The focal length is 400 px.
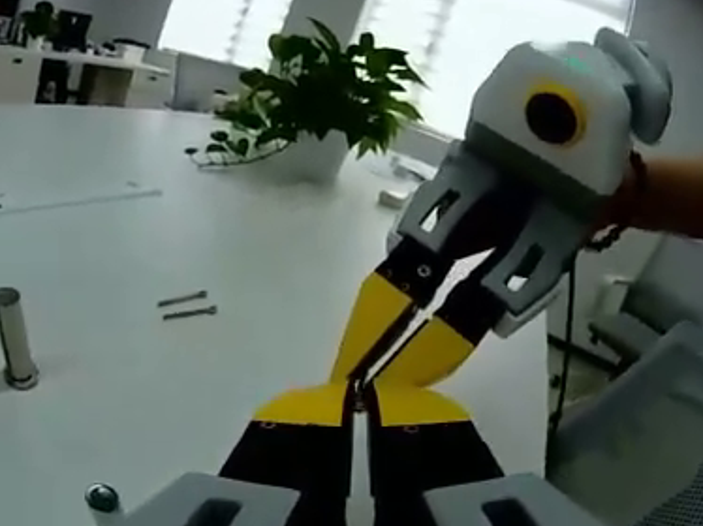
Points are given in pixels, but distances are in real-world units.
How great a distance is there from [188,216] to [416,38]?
250.7 centimetres

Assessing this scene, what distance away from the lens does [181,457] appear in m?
0.200

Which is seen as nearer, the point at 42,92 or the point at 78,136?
the point at 78,136

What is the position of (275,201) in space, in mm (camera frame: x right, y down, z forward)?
(-131, -104, 672)

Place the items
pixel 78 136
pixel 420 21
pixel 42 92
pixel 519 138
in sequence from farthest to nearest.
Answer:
pixel 42 92
pixel 420 21
pixel 78 136
pixel 519 138

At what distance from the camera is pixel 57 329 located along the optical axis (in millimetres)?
236

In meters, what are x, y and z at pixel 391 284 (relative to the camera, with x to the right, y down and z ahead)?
(0.016, 0.008, 0.154)

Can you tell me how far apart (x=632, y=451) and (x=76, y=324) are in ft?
1.505

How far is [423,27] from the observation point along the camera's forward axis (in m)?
2.365

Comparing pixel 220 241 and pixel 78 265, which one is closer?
pixel 78 265

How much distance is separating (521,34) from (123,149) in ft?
8.060

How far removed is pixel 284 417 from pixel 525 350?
446 mm

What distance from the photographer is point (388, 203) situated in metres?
0.912

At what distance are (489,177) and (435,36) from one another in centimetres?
268.4

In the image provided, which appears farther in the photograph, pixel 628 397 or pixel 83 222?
pixel 83 222

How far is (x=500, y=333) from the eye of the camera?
0.152 metres

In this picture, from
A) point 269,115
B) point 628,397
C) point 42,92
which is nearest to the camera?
point 628,397

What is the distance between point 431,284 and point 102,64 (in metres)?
3.561

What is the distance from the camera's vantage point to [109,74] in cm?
272.8

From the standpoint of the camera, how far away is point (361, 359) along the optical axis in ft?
0.476

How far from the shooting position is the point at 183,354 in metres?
0.279

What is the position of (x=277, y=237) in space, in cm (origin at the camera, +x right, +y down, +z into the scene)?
(-10.2, -3.4, 54.0)

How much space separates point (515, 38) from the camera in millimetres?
2116
